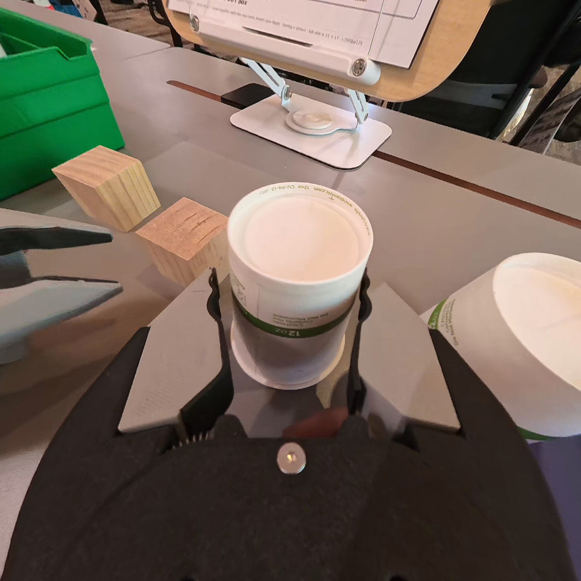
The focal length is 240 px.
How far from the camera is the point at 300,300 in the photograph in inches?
3.86

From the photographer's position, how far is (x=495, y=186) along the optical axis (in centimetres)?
32.7

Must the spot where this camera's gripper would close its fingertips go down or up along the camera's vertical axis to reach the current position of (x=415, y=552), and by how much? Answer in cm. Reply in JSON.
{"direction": "down", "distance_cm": 5.6}

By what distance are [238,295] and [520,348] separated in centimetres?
10.8

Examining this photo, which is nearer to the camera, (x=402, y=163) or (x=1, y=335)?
(x=1, y=335)

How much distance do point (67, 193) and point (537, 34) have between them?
1.47m

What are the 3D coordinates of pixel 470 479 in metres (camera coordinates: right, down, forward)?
(0.037, 0.039, 0.050)

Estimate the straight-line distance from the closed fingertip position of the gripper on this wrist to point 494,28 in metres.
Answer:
1.39

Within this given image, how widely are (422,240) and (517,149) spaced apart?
1.002 feet

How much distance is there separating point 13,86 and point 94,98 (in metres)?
0.07

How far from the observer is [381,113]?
0.44 meters

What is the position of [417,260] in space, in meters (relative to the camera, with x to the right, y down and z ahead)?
(0.128, -0.030, 0.246)

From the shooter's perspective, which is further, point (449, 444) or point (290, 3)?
point (290, 3)

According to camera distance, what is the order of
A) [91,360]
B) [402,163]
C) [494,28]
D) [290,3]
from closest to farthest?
[91,360] → [290,3] → [402,163] → [494,28]

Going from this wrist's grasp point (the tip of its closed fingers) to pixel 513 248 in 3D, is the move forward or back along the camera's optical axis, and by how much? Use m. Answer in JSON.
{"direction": "forward", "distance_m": 0.110}

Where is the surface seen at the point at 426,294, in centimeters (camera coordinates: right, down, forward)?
(12.4, 0.4, 22.2)

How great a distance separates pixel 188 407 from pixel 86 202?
10.27 inches

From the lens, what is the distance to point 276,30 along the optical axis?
9.49 inches

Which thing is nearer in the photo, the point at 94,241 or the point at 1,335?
the point at 1,335

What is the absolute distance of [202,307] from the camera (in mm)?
98

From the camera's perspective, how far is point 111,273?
21.6 centimetres

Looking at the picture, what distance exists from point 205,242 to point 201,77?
513mm

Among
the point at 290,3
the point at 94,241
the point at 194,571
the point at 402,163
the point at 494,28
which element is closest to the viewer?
the point at 194,571

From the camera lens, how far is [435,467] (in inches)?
1.92

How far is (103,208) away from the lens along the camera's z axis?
0.22m

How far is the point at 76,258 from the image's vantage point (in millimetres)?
222

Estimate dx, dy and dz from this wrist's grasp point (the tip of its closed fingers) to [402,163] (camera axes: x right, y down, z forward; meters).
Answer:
(0.160, -0.166, 0.195)
